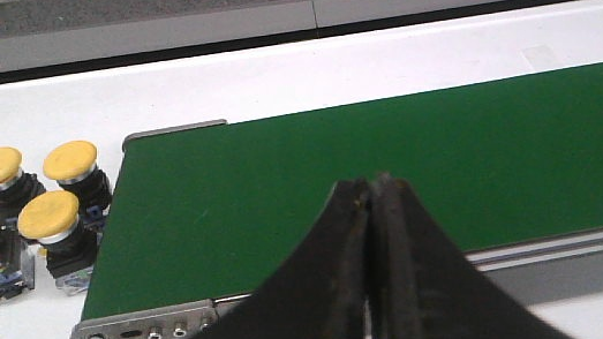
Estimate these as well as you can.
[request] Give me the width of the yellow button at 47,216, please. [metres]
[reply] 0.037 metres
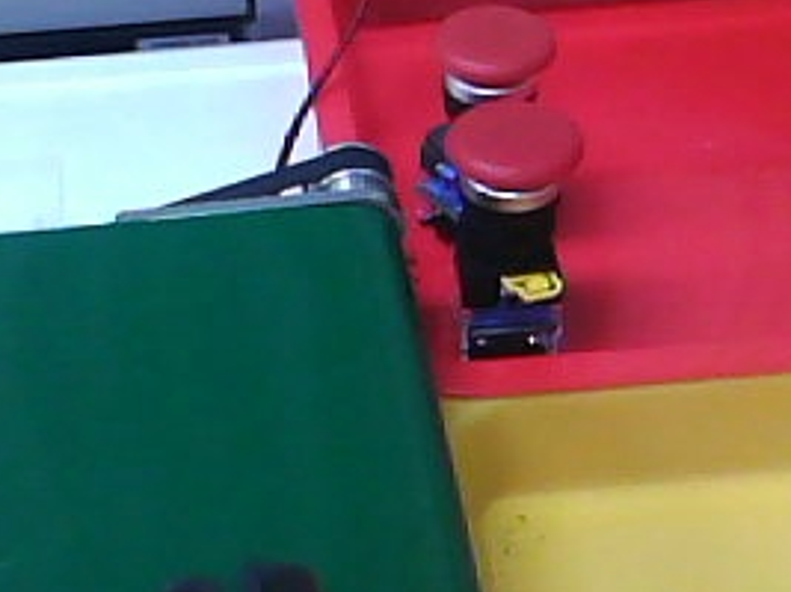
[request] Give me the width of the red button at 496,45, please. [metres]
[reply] 0.035 metres
